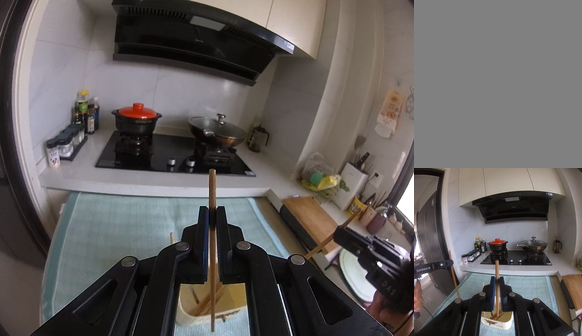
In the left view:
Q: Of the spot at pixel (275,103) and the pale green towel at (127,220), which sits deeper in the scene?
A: The spot at pixel (275,103).
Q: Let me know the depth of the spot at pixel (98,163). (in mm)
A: 634 millimeters.
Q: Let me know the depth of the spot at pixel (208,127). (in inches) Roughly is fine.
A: 33 inches.
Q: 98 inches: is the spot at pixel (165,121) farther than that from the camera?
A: Nope.
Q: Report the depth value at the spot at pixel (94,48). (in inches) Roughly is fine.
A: 28 inches.
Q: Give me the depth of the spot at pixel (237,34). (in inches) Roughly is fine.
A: 27 inches.
